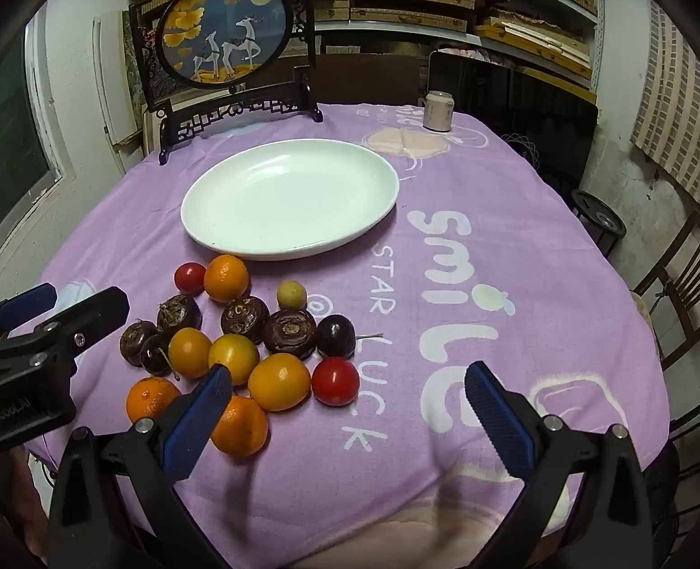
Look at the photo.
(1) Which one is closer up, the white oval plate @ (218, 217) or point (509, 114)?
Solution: white oval plate @ (218, 217)
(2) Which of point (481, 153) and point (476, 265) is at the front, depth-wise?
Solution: point (476, 265)
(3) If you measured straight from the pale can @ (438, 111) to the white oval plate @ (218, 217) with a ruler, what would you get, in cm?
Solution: 49.4
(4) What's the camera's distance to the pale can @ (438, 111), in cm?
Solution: 49.5
